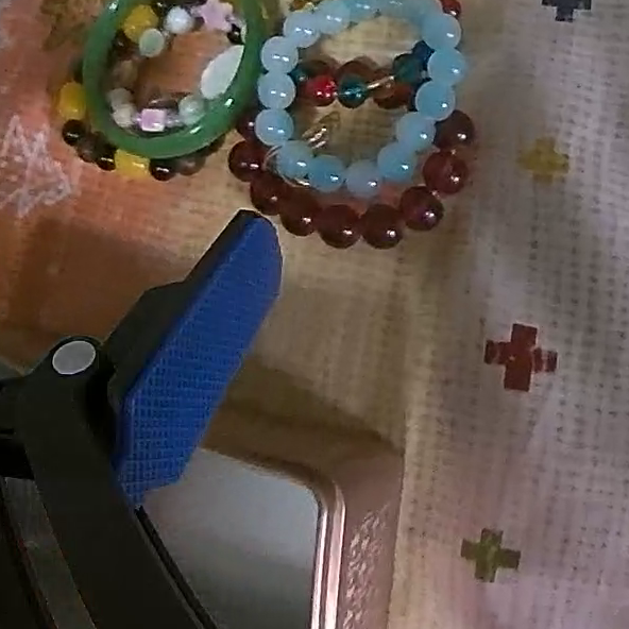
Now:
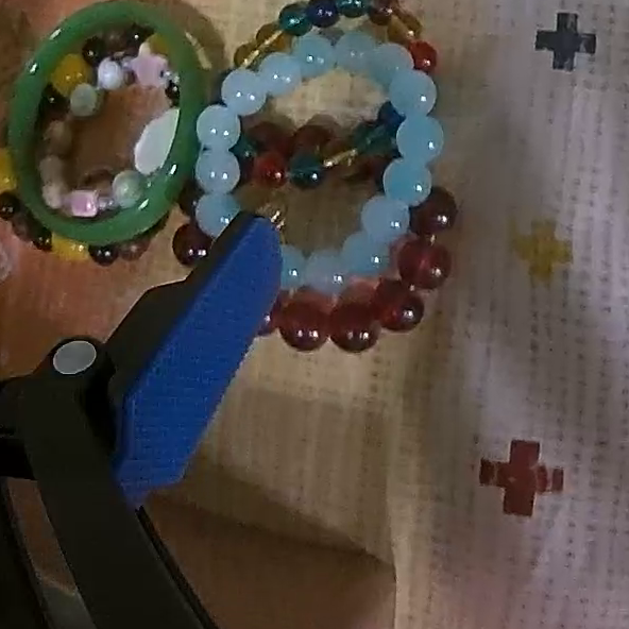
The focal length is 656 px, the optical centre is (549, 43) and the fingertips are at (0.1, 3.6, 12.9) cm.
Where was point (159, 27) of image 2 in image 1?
out of view
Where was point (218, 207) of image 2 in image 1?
[275, 121]
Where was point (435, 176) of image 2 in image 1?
[457, 100]
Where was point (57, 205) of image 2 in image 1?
[127, 124]
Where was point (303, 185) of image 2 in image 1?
[348, 104]
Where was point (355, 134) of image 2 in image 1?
[392, 66]
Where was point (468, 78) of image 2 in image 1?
[485, 25]
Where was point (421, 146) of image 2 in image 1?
[447, 71]
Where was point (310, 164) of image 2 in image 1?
[355, 86]
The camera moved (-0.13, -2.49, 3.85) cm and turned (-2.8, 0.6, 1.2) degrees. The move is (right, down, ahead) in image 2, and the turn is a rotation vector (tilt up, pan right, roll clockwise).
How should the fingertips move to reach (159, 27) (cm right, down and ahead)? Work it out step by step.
Same point in image 1: out of view, so can't triangulate
Depth by eye ≈ 16.7 cm
Right of the camera ≈ -11.4 cm
Down from the camera ≈ -0.5 cm
From the fingertips = (right, down, depth) - fingertips = (-11.4, -0.5, 16.7) - (0.1, 3.6, 12.9) = (-11.5, -4.1, 3.8) cm
Between the fingers? no
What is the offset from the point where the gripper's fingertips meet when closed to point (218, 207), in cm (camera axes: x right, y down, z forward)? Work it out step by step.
Same point in image 1: (275, 121)
Lens distortion: too large to triangulate
Depth by eye ≈ 14.3 cm
Right of the camera ≈ -8.2 cm
Down from the camera ≈ 4.1 cm
From the fingertips = (right, down, depth) - fingertips = (-8.2, 4.1, 14.3) - (0.1, 3.6, 12.9) = (-8.3, 0.5, 1.4) cm
Between the fingers? no
